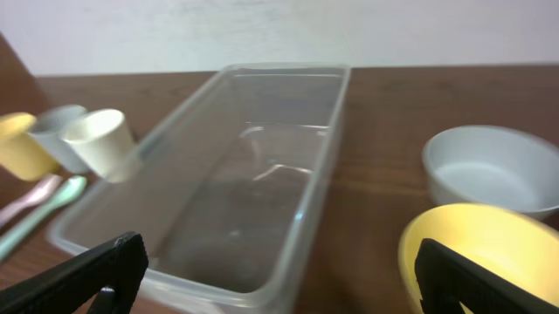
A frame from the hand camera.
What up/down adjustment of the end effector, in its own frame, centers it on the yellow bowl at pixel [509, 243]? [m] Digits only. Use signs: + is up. -0.089
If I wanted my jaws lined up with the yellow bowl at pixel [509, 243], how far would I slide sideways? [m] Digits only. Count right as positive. 0.188
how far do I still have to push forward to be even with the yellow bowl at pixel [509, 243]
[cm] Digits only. 10.7
